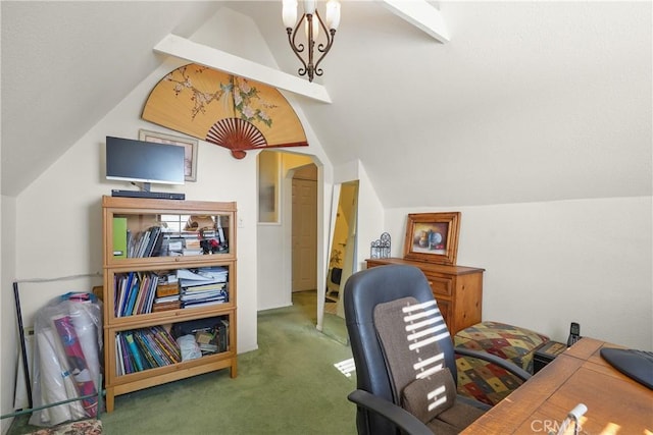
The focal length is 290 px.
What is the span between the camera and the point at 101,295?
2182 mm

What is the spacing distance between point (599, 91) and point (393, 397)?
5.68 feet

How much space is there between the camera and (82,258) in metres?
2.16

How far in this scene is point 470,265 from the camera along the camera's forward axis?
2406mm

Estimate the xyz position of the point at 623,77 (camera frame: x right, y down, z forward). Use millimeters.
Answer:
(1369, -644, 1321)

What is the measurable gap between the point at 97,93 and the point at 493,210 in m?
2.86

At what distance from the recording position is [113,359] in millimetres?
1955

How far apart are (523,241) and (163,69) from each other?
10.3 ft

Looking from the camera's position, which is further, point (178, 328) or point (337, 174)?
point (337, 174)

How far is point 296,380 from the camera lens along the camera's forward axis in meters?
2.33

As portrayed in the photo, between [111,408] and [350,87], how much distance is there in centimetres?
296

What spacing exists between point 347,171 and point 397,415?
256cm

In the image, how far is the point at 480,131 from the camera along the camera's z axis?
1.96 meters

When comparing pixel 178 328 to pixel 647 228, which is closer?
pixel 647 228

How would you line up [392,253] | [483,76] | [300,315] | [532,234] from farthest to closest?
[300,315], [392,253], [532,234], [483,76]

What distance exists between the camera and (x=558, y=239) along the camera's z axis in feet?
6.26

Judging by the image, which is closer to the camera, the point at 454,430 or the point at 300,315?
the point at 454,430

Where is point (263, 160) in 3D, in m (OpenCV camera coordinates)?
(-0.94, -0.86, 4.32)

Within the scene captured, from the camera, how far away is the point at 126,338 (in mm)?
2072

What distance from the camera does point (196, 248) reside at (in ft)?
7.66

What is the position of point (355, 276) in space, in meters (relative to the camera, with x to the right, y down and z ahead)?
(0.12, 0.25, 1.20)

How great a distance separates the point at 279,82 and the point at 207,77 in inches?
28.0

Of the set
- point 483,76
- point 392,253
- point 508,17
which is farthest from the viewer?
point 392,253
